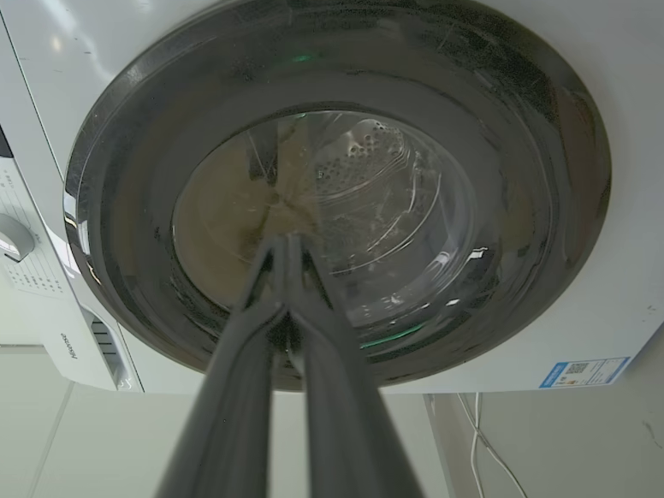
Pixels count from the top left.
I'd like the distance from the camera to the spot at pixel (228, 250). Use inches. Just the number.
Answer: 18.7
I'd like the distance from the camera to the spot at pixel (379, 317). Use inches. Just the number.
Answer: 22.1
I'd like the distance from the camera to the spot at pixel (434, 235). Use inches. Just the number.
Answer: 19.4
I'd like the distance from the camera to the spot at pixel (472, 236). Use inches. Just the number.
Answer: 18.1
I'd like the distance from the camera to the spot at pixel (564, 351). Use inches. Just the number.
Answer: 24.6
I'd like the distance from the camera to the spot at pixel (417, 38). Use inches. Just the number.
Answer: 11.5
